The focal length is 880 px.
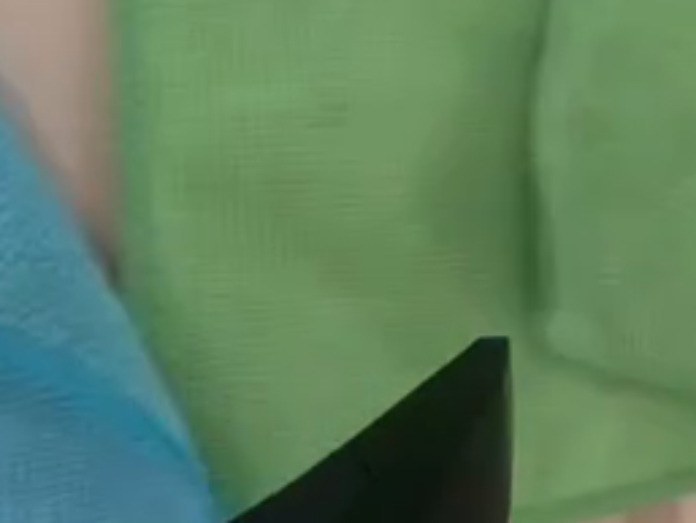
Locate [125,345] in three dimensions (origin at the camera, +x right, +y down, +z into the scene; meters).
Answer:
(-0.035, 0.014, 0.157)

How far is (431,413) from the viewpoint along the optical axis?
8.2cm

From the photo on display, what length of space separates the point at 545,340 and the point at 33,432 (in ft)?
0.313

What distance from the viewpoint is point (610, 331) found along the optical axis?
0.187 meters

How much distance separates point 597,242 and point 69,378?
0.104 meters

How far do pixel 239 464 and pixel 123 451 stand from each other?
20mm

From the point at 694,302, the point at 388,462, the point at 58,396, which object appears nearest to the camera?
the point at 388,462

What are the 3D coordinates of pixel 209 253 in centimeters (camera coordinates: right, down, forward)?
(-2.3, -0.2, 16.5)

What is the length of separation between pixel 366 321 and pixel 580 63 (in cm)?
7.1

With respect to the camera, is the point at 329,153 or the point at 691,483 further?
the point at 691,483

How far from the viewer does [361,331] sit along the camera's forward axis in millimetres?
172

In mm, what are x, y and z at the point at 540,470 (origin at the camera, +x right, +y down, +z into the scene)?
(41, 44, 184)

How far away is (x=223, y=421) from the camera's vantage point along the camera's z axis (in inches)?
6.57

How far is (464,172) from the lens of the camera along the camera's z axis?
17.6 cm

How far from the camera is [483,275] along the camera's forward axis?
0.178 meters

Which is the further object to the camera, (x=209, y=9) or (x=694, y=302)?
(x=694, y=302)

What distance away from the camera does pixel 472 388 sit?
8.7 centimetres

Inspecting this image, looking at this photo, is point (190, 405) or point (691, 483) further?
point (691, 483)

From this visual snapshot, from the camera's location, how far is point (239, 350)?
0.547 ft

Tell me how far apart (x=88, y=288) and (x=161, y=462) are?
0.105 ft

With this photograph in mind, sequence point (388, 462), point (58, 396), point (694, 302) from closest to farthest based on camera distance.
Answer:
1. point (388, 462)
2. point (58, 396)
3. point (694, 302)

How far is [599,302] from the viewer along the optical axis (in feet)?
0.610
